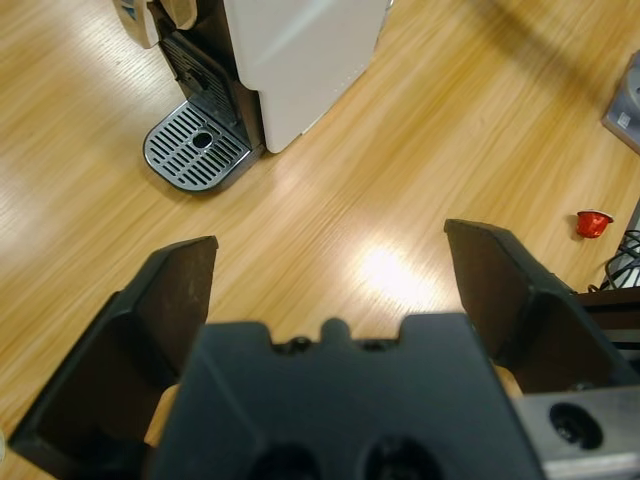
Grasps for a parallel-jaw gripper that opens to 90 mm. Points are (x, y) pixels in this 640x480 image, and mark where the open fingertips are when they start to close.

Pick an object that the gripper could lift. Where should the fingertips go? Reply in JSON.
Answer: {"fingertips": [[572, 245], [590, 206]]}

